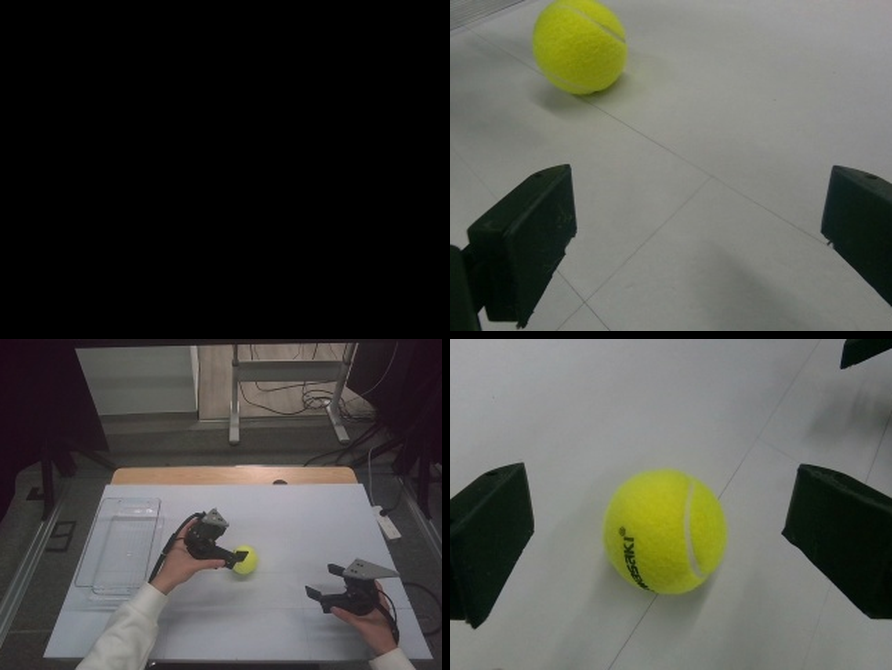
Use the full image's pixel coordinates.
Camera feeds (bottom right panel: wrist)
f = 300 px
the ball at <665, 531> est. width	0.062 m
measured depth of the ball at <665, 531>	0.133 m
